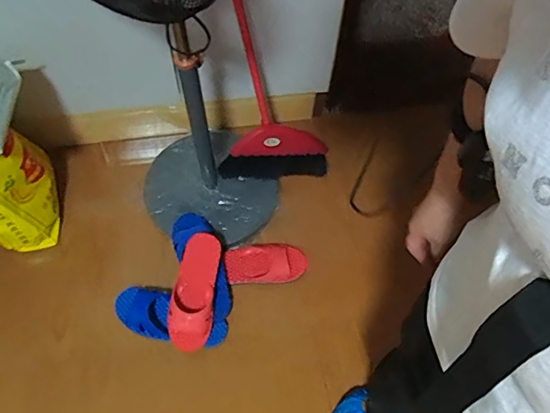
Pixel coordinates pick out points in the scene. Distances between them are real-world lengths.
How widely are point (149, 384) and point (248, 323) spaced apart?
10.05 inches

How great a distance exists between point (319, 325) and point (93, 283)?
0.573 metres

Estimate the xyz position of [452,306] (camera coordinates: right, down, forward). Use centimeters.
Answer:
(16.5, 9.3, 45.1)

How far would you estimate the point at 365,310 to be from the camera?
1204 mm

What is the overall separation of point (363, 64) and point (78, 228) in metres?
1.028

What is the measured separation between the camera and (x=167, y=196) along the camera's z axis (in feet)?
4.049

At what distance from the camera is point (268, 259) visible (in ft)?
3.829

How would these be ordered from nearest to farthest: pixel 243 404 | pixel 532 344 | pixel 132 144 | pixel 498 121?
1. pixel 498 121
2. pixel 532 344
3. pixel 243 404
4. pixel 132 144

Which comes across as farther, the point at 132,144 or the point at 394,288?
the point at 132,144

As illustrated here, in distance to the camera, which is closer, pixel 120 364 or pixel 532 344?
pixel 532 344

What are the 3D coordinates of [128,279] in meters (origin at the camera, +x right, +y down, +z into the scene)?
(-0.374, 0.186, 1.242)

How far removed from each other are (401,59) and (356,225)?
2.277 feet

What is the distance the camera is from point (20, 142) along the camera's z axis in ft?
3.489

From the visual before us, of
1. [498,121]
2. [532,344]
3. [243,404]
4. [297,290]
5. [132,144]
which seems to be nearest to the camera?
[498,121]

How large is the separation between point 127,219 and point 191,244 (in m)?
0.322

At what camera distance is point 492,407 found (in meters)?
0.349

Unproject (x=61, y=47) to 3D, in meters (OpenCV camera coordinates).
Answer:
(-0.495, -0.368, 1.126)

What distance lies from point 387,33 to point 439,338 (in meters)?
1.414

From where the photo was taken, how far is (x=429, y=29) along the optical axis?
1.669 meters

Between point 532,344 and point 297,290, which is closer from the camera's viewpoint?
point 532,344

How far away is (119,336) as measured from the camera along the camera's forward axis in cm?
115.3

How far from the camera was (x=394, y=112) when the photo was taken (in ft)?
5.378

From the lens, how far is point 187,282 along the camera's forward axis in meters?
1.075
